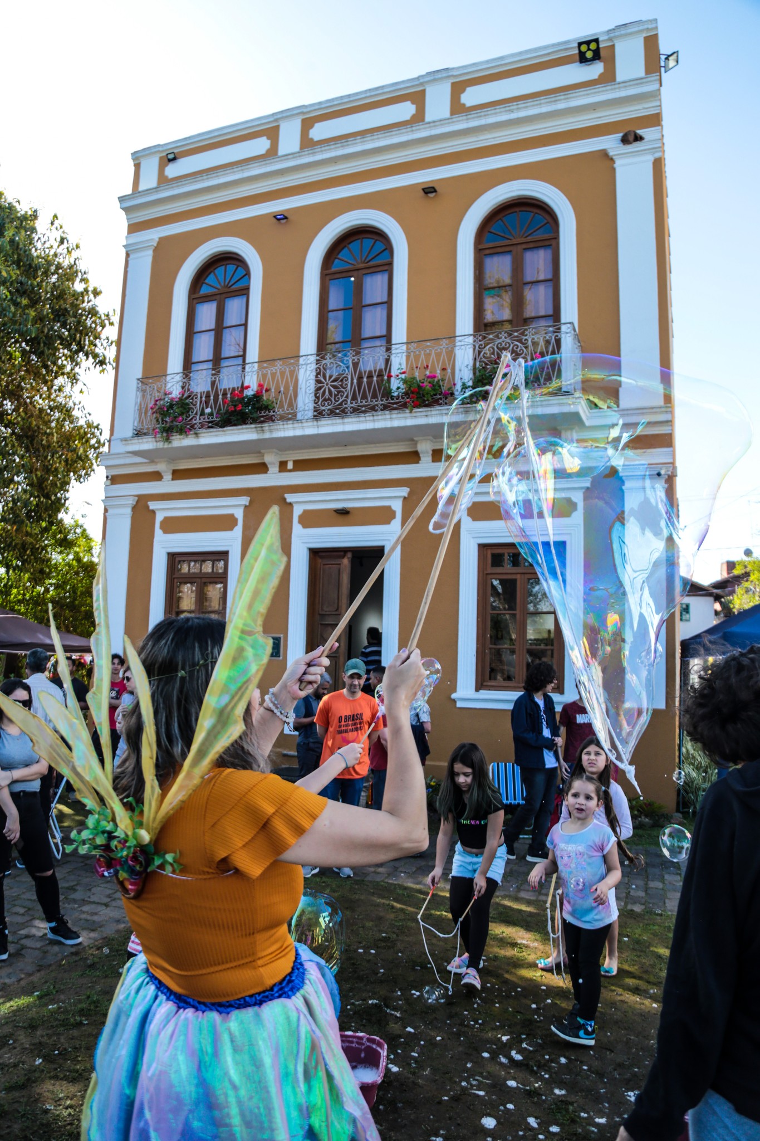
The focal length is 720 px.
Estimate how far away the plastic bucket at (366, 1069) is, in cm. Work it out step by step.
Endpoints: (339, 1031), (372, 1106)
True span: about 33.9 cm
Span in pixels = sqrt((372 - 339)^2 + (1106 - 1031)^2) = 82 px
Distance = focal length * true span / span in pixels = 720 * 33.9 / 82 = 297.7 cm
